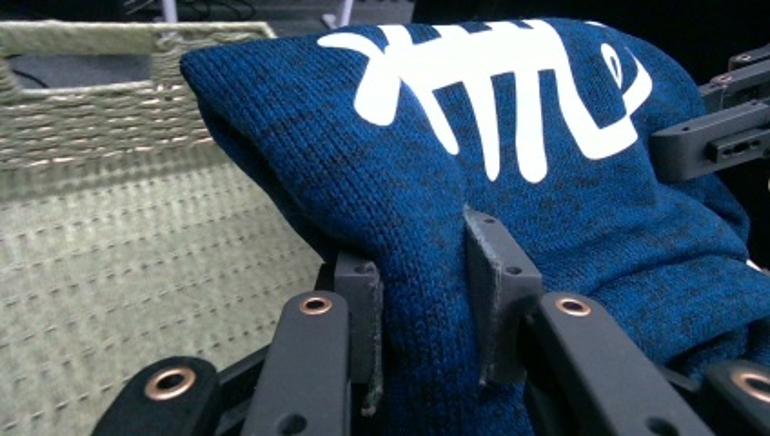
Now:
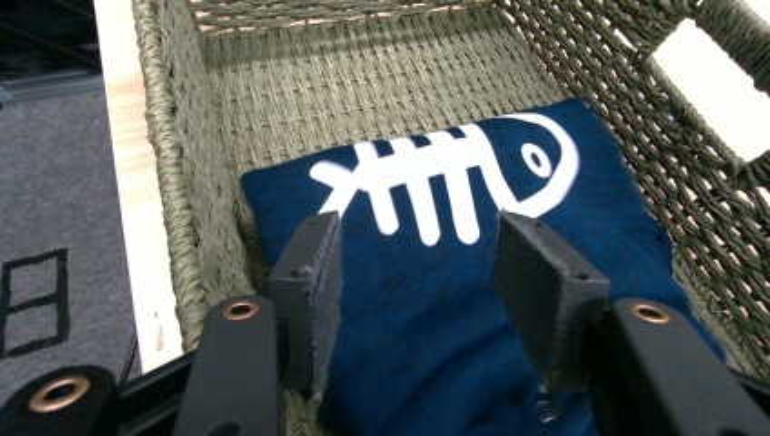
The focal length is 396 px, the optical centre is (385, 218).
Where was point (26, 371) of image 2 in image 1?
out of view
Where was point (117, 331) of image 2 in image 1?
out of view
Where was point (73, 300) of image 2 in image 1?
out of view
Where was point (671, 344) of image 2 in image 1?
on the gripper
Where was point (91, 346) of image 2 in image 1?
out of view
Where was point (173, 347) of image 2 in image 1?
out of view
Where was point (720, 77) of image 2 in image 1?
hidden
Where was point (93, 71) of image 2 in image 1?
out of view
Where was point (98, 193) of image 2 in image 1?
out of view
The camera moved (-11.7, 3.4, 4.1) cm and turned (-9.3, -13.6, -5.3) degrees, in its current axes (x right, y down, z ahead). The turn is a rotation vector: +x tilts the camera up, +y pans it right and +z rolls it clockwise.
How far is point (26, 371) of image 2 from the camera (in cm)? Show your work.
Match in image 1: out of view, so can't triangulate
Estimated depth: about 72.5 cm
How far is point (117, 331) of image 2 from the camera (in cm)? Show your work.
Match in image 1: out of view, so can't triangulate
Estimated depth: about 76.8 cm
